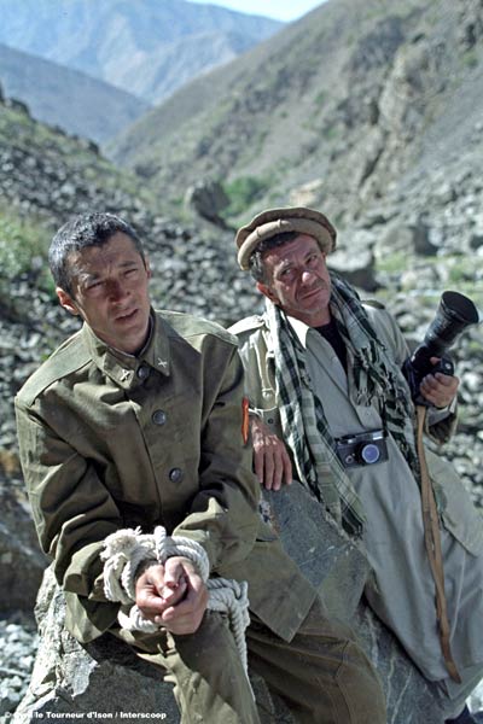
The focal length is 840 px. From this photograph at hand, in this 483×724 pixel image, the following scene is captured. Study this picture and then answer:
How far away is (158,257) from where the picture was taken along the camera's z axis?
11.1m

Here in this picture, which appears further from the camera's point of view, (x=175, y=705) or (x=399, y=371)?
(x=399, y=371)

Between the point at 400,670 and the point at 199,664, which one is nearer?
the point at 199,664

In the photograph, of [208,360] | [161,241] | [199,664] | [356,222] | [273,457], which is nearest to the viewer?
[199,664]

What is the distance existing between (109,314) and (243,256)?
3.91 ft

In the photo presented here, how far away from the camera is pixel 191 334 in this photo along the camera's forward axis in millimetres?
2535

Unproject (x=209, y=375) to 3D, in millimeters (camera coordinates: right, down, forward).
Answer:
(-95, 41, 2494)

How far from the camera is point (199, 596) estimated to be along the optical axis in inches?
82.2

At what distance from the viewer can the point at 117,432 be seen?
2344 mm

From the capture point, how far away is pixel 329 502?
3.19 metres

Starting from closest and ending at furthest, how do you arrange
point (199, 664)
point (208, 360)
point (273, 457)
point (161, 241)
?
point (199, 664) < point (208, 360) < point (273, 457) < point (161, 241)

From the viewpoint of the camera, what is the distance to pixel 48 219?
10984 mm

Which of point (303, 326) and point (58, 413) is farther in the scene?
point (303, 326)

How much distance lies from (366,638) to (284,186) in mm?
42226

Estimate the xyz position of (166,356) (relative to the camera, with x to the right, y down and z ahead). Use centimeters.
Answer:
(-22, -2, 243)

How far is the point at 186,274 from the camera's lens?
10.3 meters

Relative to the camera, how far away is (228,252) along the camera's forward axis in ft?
42.4

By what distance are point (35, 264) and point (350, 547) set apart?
6.03 meters

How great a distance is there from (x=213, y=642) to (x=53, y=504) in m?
0.57

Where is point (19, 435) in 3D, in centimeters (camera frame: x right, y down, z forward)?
(-63, 21, 238)

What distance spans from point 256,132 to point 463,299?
58428 millimetres

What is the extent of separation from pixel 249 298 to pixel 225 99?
6139 cm

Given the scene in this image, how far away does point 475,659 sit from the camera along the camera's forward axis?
3.28 metres
